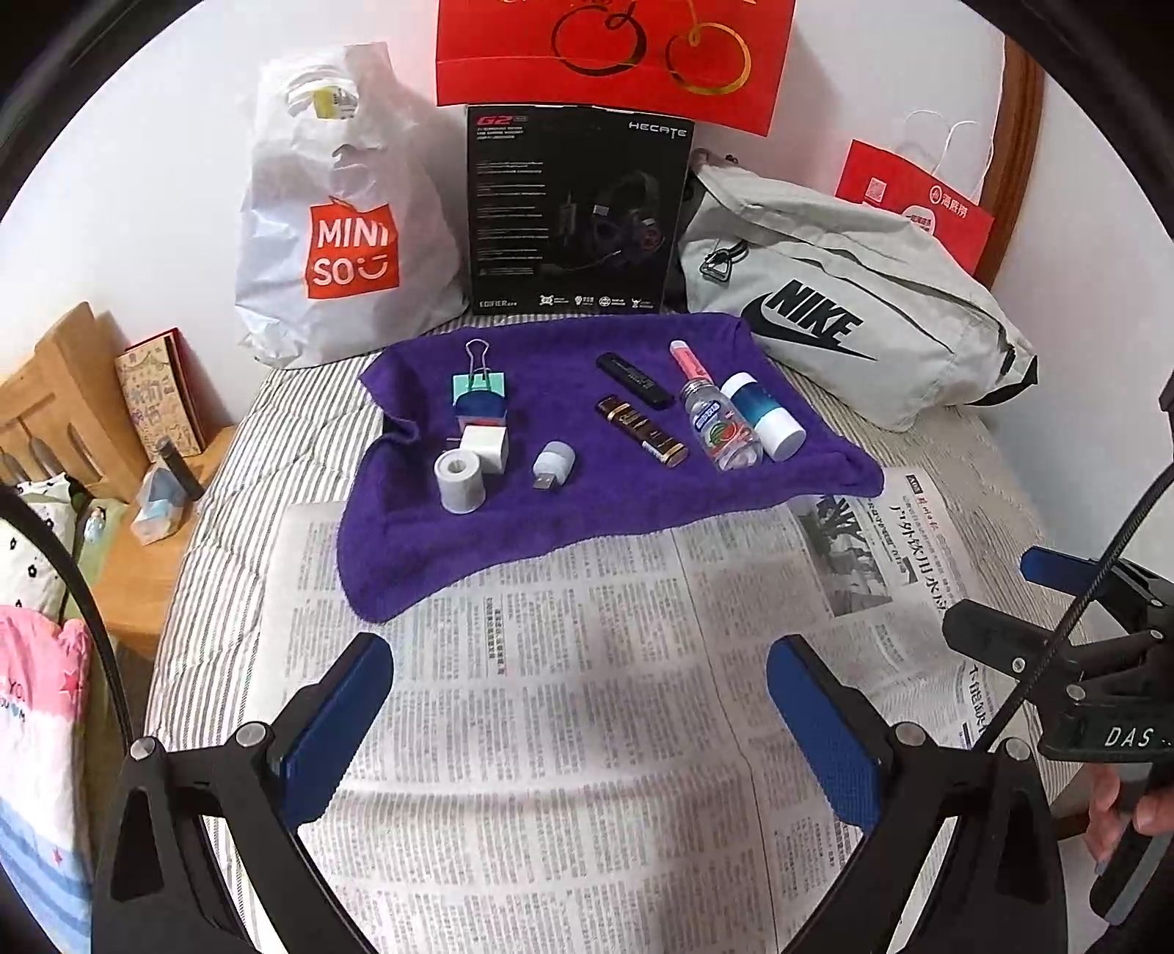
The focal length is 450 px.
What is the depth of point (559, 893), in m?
0.152
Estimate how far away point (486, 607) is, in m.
0.254
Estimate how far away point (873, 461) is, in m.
0.310
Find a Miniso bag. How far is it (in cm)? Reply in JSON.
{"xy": [338, 213], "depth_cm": 26.8}
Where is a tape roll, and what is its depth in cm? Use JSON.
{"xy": [461, 481], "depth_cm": 26.7}
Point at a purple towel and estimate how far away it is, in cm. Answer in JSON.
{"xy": [588, 506], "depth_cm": 26.0}
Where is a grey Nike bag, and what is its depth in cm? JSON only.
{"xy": [844, 315], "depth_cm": 34.9}
